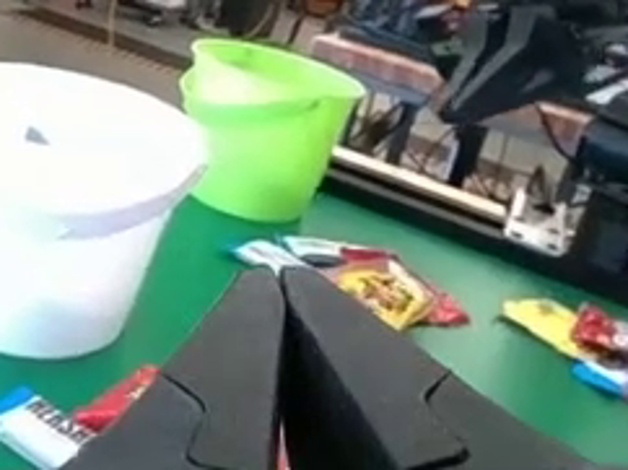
Q: The lime green bucket at (268, 99) is the target. Which way does the white bucket at (37, 118) have to move in the image to reach it, right or left?
[A] left
[B] right
A: B
Q: Do you think the lime green bucket at (268, 99) is narrow enough for the gripper fingers if they open to 0.09 m?
[A] Yes
[B] No
A: B
